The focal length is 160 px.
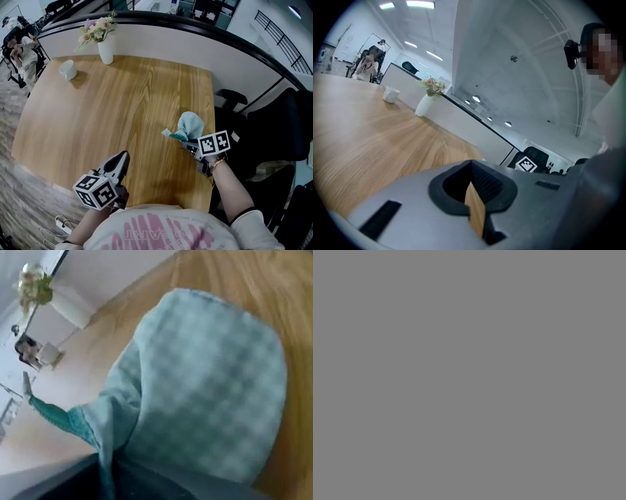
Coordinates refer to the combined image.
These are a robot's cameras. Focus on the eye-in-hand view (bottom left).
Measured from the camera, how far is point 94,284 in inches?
19.89

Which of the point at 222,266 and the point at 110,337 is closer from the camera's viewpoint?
the point at 222,266

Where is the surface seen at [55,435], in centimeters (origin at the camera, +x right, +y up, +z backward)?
(-18.9, -12.1, -24.9)

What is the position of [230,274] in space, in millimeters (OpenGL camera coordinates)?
(111, 136, -203)

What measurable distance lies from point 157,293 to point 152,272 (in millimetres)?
176

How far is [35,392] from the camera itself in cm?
56.7

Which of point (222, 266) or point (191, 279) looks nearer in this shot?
point (222, 266)

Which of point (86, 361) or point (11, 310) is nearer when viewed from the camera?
point (86, 361)

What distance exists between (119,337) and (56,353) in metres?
0.511

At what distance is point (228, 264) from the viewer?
8.65 inches

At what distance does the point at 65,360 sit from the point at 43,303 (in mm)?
245

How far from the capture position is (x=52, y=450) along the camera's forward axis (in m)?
0.223

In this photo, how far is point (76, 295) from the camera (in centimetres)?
54.1

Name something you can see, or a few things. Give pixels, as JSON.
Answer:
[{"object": "cloth", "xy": [212, 383]}]

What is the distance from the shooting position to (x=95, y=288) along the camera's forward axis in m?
0.521

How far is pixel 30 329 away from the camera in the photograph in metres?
0.781

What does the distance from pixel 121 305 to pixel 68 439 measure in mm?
381

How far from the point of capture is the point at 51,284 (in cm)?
45.4
